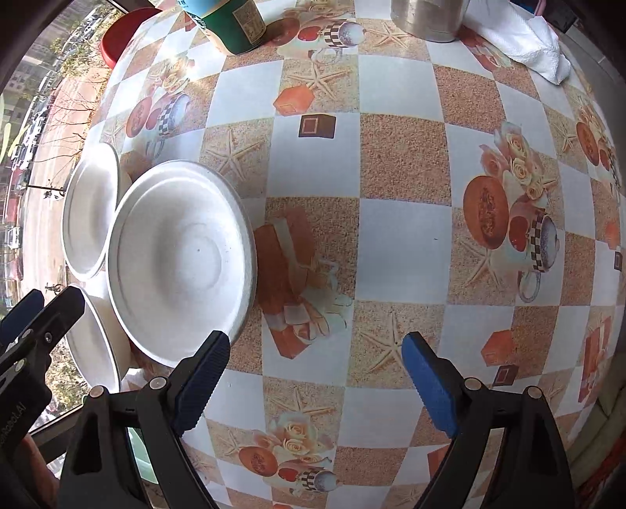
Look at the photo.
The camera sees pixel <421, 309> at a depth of 0.154 m.
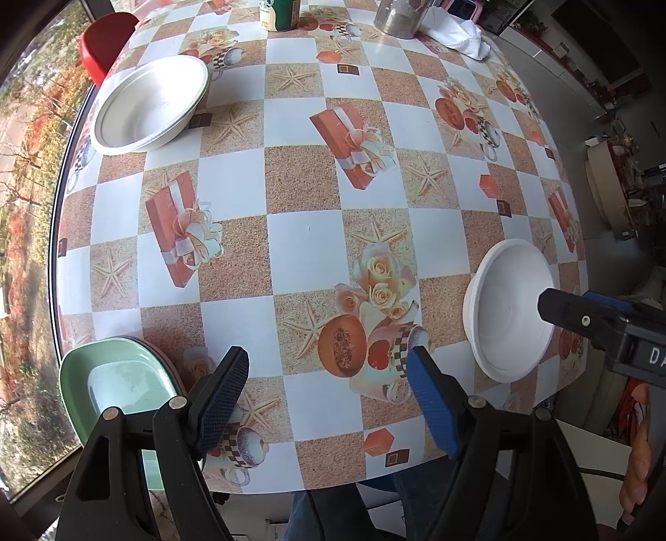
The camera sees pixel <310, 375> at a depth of 0.199 m.
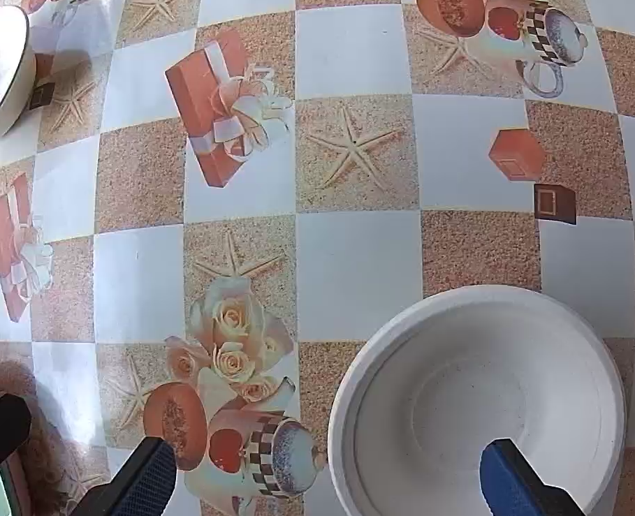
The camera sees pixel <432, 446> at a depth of 0.194 m.
